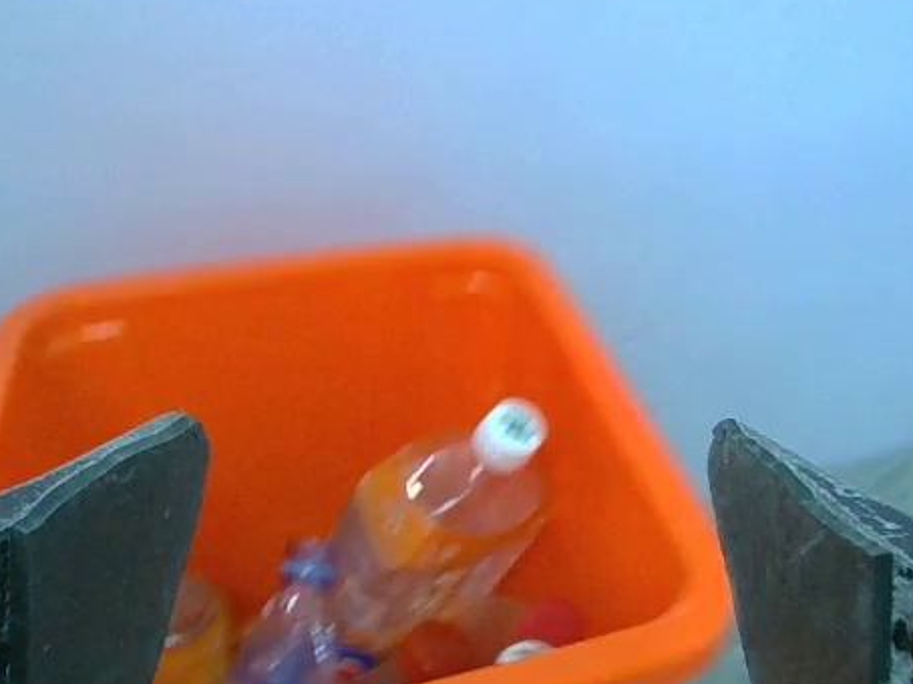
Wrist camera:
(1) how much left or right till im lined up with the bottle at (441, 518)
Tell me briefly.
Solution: Should be 0.8 in to the left.
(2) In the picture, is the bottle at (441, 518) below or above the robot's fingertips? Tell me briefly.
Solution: The bottle at (441, 518) appears below the robot's fingertips in the picture.
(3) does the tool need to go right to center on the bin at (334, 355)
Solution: No.
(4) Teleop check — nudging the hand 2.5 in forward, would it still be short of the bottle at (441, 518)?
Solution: Yes.
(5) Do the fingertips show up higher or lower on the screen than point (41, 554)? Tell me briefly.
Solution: The fingertips are higher in the image.
